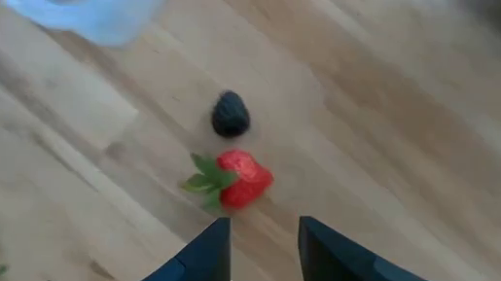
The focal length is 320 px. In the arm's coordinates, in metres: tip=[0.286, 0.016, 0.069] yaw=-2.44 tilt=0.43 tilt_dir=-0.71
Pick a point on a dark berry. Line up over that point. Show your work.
Dark berry: pixel (231, 116)
Spot straight below the gripper: (266, 215)
Offset right in the picture ~ -0.020 m
Offset up in the picture ~ 0.056 m
Picture right, in the arm's axes = (cos(yaw), sin(yaw)) = (cos(-2.44), sin(-2.44)) = (-0.764, -0.645)
Picture up, in the arm's axes = (-sin(yaw), cos(yaw)) = (0.645, -0.764)
Move = offset right * picture right + offset up * picture up = -0.020 * (-0.764, -0.645) + 0.056 * (0.645, -0.764) = (0.051, -0.030) m
Target = tip + move = (0.286, 0.016) + (0.051, -0.030) = (0.337, -0.014) m
Length of the move = sqrt(0.051**2 + (-0.030)**2) = 0.059 m
Already lined up (within 0.02 m)? 0.059 >= 0.02, so no
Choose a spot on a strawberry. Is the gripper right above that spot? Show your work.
Strawberry: pixel (233, 179)
Spot straight below the gripper: (266, 215)
Offset right in the picture ~ -0.019 m
Offset up in the picture ~ 0.021 m
Picture right, in the arm's axes = (cos(yaw), sin(yaw)) = (cos(-2.44), sin(-2.44)) = (-0.764, -0.645)
Picture up, in the arm's axes = (-sin(yaw), cos(yaw)) = (0.645, -0.764)
Move = offset right * picture right + offset up * picture up = -0.019 * (-0.764, -0.645) + 0.021 * (0.645, -0.764) = (0.028, -0.004) m
Target = tip + move = (0.286, 0.016) + (0.028, -0.004) = (0.314, 0.012) m
Length of the move = sqrt(0.028**2 + (-0.004)**2) = 0.028 m
Lined up (within 0.02 m)? 0.028 >= 0.02, so no
